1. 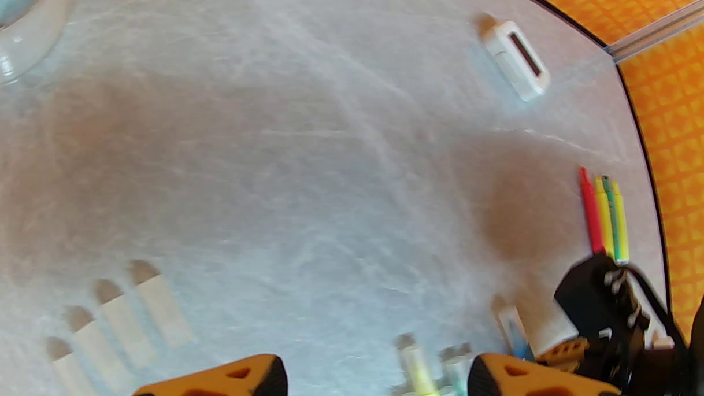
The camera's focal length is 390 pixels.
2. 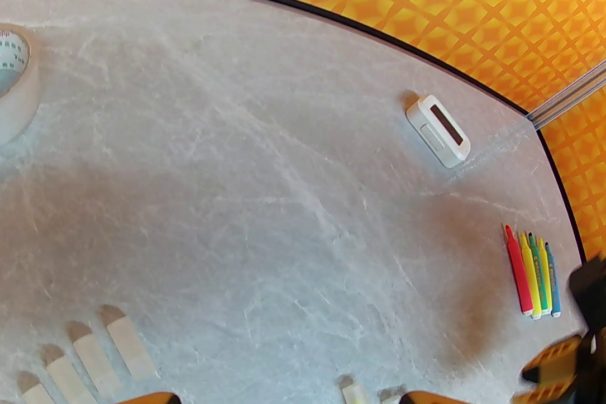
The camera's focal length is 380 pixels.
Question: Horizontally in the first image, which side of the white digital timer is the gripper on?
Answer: Left.

